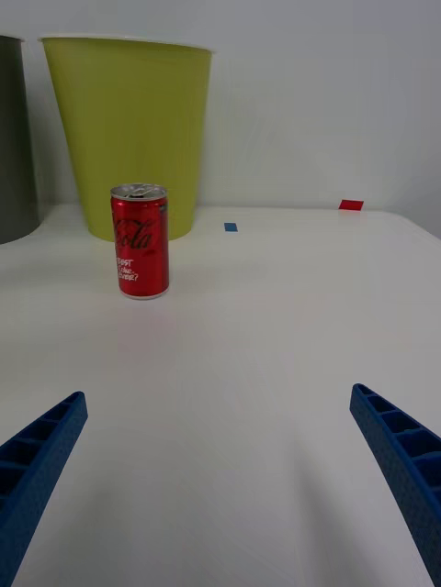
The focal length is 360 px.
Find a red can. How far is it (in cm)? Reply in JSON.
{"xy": [141, 239], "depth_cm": 32.7}
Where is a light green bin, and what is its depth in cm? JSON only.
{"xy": [128, 129], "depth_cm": 40.2}
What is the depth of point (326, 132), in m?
0.601
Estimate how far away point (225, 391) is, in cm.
26.6
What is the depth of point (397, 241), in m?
0.549
